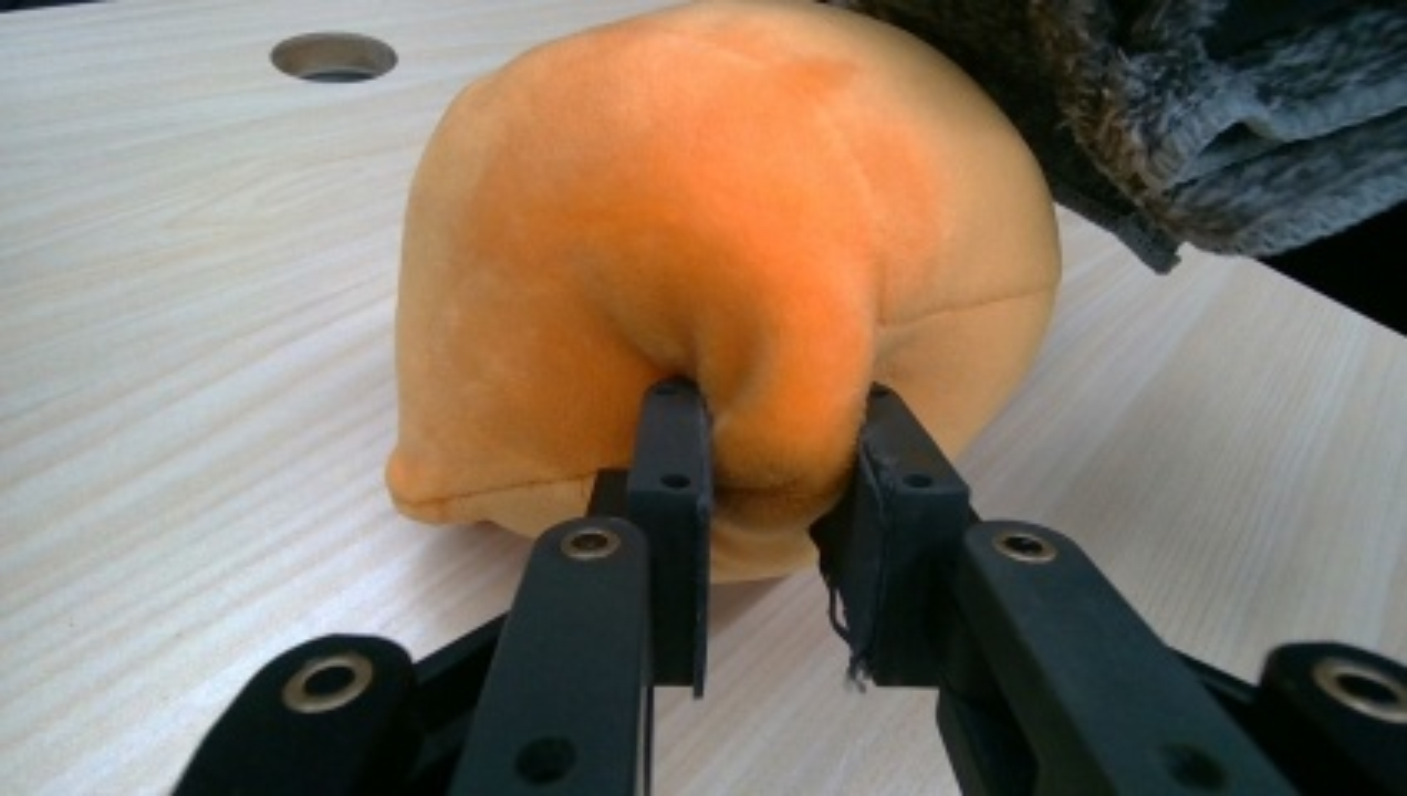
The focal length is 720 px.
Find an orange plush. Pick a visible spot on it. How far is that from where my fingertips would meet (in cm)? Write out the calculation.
Where the fingertips would meet: pixel (765, 446), depth ≈ 11.4 cm
Orange plush: pixel (731, 250), depth ≈ 8.4 cm
Ahead = object depth - fingertip depth = 8.4 - 11.4 = -3.0 cm
Right of the fingertips ≈ -0.6 cm
Down from the fingertips ≈ -2.5 cm
Total distance = √(ahead² + right² + down²) = √((-3.0)² + (-0.6)² + (-2.5)²) = 4.0 cm
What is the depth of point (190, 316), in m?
0.197
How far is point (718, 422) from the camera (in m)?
0.091
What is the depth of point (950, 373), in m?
0.110
